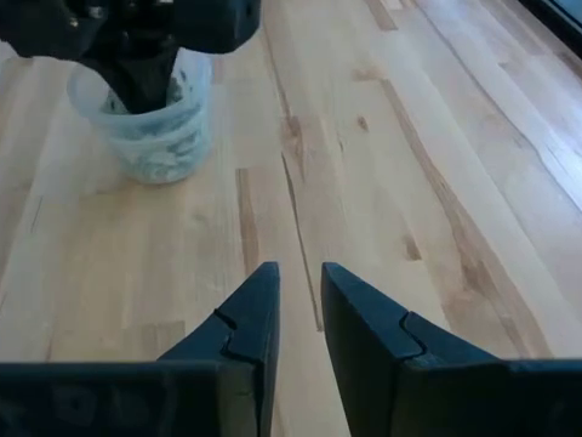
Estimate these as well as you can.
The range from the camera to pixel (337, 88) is 0.42 m.
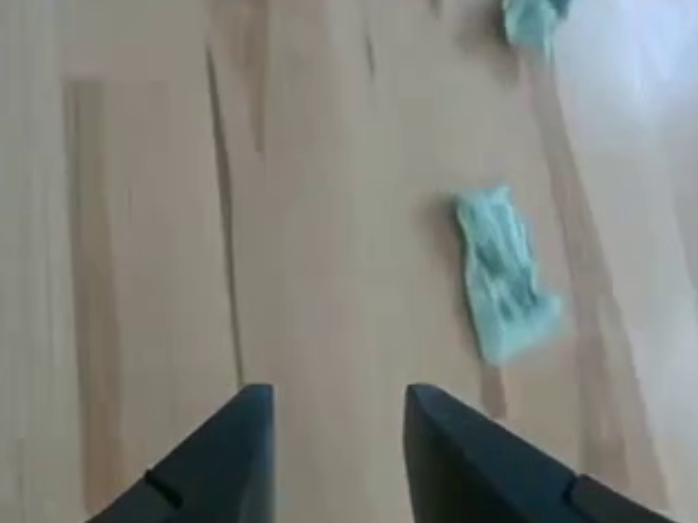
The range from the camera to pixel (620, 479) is 0.25 m.
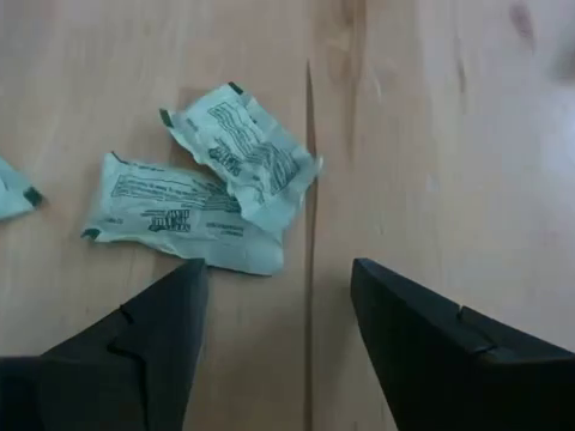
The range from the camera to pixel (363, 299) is 0.10 m.
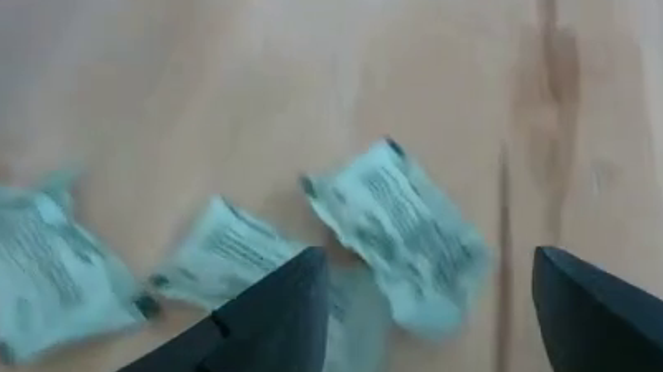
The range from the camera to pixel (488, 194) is 0.14 m.
